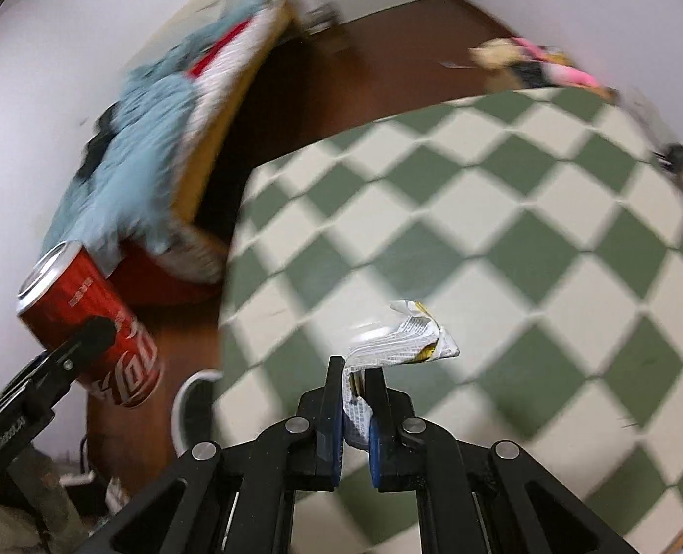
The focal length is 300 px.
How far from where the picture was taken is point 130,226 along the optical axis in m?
0.55

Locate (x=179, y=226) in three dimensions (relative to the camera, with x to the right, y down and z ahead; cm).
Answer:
(-38.2, -12.1, 63.4)

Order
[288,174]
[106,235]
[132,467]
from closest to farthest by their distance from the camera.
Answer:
[288,174], [106,235], [132,467]

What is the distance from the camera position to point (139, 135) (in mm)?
781

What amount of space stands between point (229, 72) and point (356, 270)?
1.02 metres

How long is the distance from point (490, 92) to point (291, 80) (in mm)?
1208

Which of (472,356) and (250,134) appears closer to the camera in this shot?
(472,356)

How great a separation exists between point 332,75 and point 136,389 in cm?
160.0

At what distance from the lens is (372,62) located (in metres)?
1.22

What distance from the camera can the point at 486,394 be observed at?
0.20 m

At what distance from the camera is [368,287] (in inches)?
10.87

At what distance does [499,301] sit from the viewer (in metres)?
0.22

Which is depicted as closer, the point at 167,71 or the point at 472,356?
the point at 472,356

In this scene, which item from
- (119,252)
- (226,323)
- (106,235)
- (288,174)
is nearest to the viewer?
(226,323)

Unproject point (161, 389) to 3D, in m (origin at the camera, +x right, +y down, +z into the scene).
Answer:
(-0.726, 0.441, 0.993)

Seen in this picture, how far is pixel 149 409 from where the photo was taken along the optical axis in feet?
3.26

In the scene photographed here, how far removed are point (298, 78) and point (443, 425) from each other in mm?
1814

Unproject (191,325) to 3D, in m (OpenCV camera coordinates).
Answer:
(-0.561, 0.177, 1.024)

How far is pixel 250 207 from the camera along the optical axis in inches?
16.09

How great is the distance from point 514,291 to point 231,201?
1.20 m

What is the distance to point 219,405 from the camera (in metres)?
0.30

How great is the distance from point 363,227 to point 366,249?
26 millimetres

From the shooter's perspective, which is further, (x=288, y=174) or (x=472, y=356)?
(x=288, y=174)
